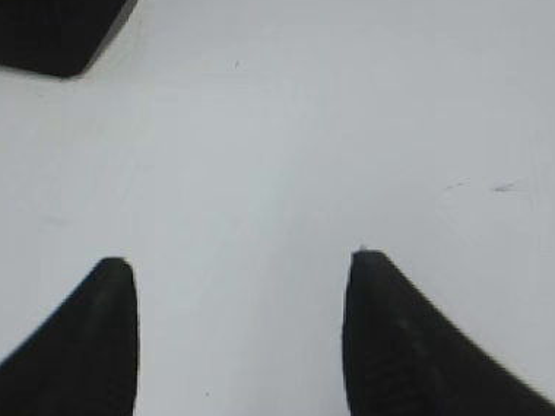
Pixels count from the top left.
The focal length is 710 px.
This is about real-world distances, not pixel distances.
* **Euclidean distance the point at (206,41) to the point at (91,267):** 16.1 centimetres.
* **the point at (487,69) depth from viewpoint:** 43.2 centimetres.
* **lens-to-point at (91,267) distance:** 35.3 centimetres.
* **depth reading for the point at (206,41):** 43.3 centimetres.
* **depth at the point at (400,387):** 9.3 centimetres.
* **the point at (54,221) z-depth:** 36.5 centimetres.
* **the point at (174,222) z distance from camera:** 36.8 centimetres.
